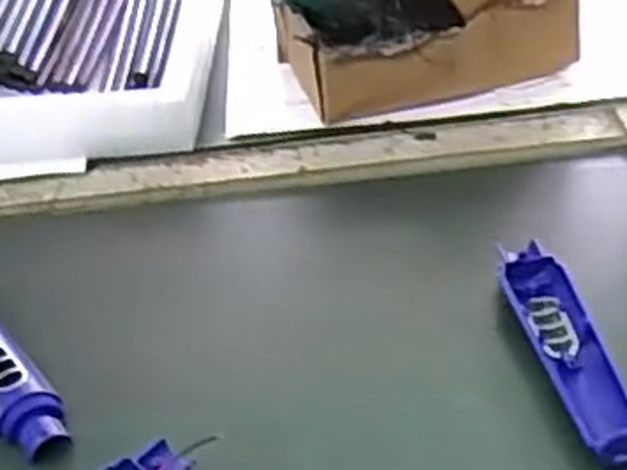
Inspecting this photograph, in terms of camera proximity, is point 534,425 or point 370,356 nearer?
point 534,425

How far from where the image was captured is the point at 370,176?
0.775 metres

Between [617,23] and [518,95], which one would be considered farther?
[617,23]

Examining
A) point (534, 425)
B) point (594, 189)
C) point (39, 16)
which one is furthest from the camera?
point (39, 16)

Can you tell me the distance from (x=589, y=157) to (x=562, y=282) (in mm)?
165

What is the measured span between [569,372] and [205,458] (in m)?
0.204

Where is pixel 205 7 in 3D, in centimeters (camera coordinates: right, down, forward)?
(-9.8, -20.4, 97.4)

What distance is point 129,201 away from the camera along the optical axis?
0.774 m

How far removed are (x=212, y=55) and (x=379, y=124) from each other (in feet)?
0.585

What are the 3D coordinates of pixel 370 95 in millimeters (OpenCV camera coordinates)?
(41, -100, 784)

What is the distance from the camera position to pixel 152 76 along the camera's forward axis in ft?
2.719

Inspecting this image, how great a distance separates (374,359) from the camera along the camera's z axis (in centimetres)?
80.7

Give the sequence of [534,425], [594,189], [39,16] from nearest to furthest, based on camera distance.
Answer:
[534,425] → [594,189] → [39,16]

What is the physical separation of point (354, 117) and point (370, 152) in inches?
1.16

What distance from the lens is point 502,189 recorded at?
78.9 cm

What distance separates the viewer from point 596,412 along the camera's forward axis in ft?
1.809

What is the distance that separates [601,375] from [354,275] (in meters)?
0.260

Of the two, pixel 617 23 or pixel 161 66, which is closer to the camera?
pixel 161 66

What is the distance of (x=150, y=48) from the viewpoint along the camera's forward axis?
88.7cm

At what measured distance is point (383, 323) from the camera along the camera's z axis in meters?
0.808

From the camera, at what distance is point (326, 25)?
0.828 m

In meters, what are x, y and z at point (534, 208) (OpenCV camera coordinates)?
(0.160, -0.019, 0.785)

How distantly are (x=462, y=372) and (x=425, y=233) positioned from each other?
10.9 centimetres
